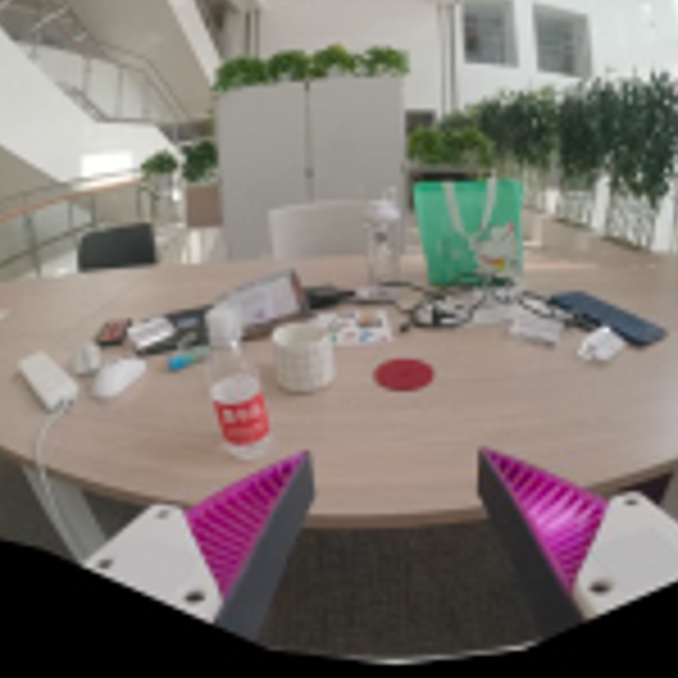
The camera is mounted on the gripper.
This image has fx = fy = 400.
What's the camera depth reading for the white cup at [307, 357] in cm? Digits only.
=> 54.8
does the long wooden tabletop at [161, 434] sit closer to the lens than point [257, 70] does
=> yes
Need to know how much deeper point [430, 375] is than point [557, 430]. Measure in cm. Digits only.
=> 15.4
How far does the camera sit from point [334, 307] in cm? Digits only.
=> 87.0
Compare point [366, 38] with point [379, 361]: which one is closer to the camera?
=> point [379, 361]
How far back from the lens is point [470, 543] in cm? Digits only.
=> 115.3
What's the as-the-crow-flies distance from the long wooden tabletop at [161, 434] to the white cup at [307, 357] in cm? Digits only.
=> 23.4
